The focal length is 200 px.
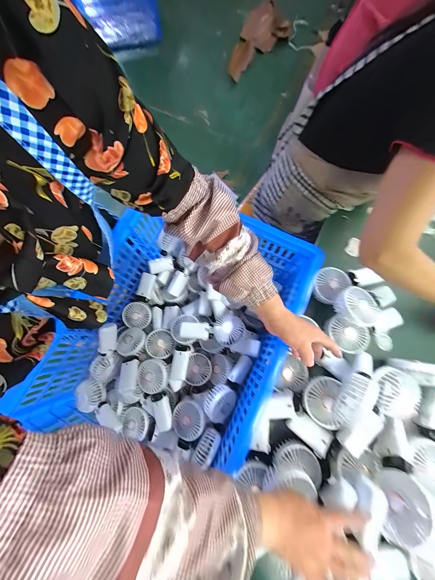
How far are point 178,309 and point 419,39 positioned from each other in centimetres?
75.3

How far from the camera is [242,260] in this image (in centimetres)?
31.0

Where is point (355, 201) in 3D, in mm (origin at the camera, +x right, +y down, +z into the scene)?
(381, -246, 559)

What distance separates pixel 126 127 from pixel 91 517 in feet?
1.053

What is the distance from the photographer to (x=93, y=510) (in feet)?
0.492

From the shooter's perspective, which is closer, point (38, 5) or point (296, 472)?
point (38, 5)

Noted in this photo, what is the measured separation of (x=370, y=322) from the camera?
42.4 centimetres

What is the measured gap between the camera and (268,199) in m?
0.636

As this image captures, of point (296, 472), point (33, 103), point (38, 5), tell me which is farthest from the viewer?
point (296, 472)

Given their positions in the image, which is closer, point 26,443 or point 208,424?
point 26,443

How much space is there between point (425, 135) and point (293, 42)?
1.732m

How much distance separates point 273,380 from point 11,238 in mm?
424

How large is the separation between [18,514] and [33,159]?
266 millimetres

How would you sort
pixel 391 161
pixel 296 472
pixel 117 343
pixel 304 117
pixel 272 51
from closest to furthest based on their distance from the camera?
pixel 296 472 → pixel 391 161 → pixel 304 117 → pixel 117 343 → pixel 272 51

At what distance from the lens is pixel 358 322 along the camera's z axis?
414mm

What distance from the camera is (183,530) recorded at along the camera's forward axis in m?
0.188

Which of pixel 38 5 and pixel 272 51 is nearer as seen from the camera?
pixel 38 5

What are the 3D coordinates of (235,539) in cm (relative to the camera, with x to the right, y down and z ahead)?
(2.1, 28.3, 22.9)

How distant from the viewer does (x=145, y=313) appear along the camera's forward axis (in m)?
0.650

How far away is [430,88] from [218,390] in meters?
0.783

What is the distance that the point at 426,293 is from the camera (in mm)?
391

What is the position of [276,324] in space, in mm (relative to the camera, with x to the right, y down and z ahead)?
(98, 57, 334)

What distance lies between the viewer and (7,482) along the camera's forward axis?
0.139 metres
